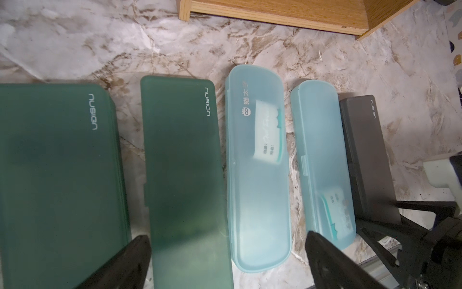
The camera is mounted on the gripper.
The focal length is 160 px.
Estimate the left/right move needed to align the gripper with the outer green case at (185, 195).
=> left 3.8 cm
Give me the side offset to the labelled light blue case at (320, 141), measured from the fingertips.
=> right 12.4 cm
